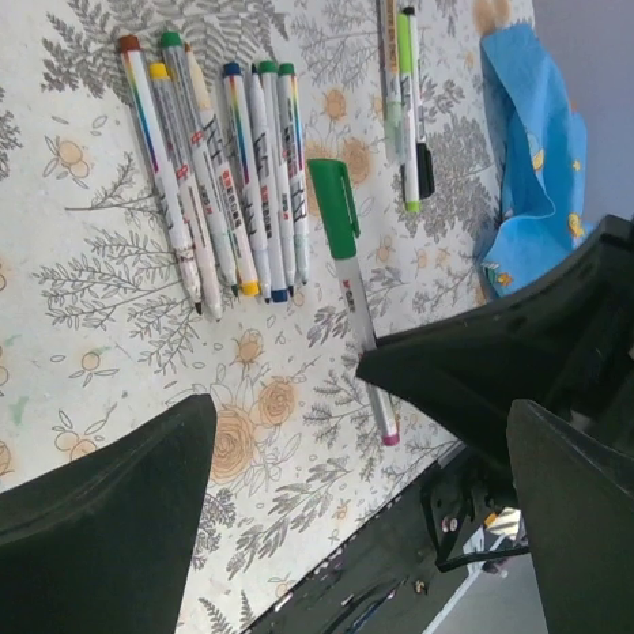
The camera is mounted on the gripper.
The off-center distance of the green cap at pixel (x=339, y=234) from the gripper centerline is 1 centimeter to the left.
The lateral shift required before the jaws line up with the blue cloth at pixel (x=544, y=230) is 16 centimeters to the right.
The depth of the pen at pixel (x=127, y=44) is 27 centimeters.
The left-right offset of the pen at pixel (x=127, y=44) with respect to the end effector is 11 centimeters to the left.
